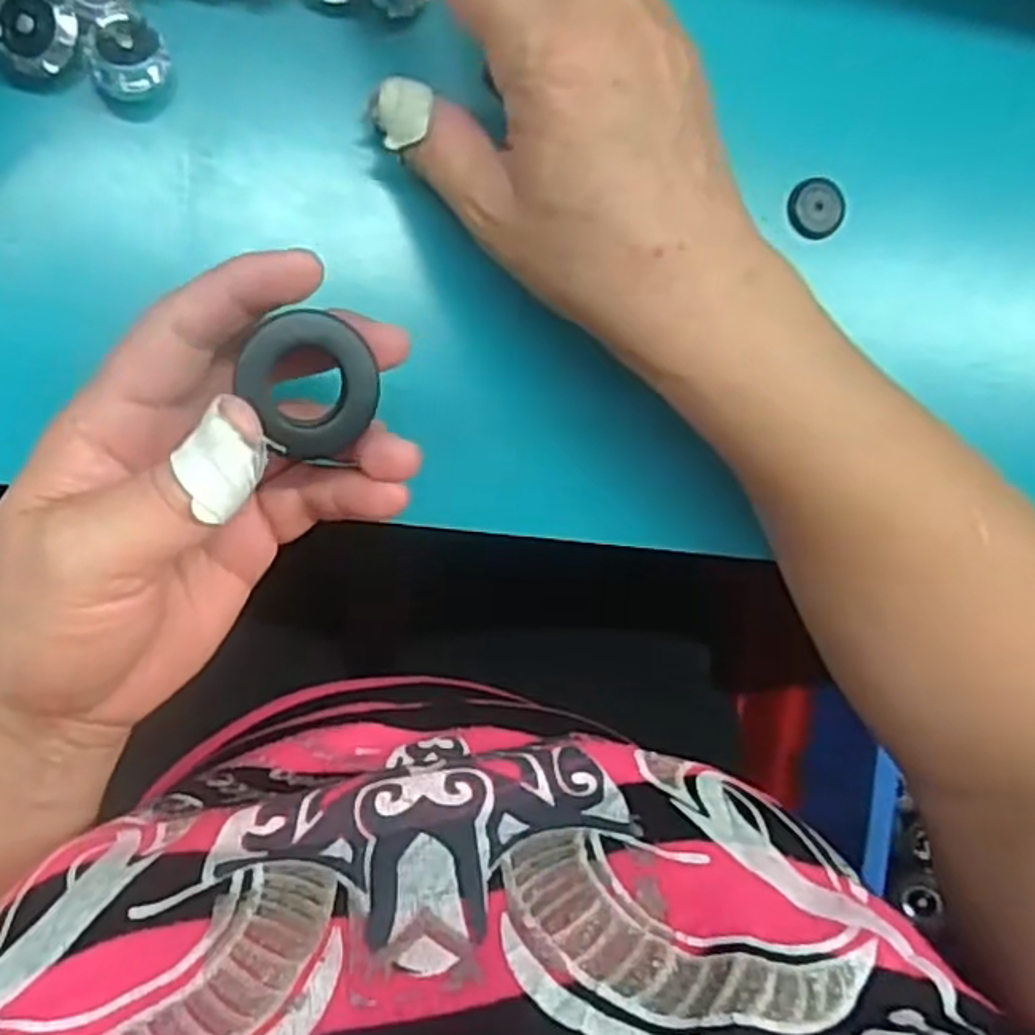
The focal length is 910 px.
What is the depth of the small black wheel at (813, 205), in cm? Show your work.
Endpoints: (816, 177), (816, 240)
Real size ≈ 2.3 cm
Apparent size = 240 − 177 = 63 px
Depth = focal length × real size ÷ apparent size = 910 × 2.3 ÷ 63 = 33.2 cm
